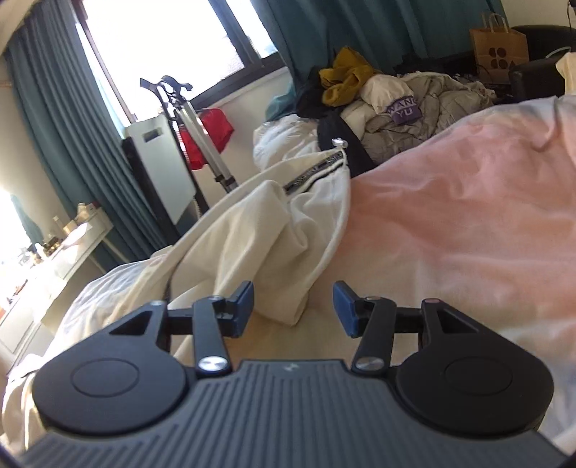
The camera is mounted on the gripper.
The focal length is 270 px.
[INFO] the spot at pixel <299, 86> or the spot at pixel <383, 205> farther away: the spot at pixel <299, 86>
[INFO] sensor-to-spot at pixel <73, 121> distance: 115.2cm
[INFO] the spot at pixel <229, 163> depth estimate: 136.2cm
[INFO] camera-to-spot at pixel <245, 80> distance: 126.0cm
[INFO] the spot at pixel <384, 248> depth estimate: 23.1cm
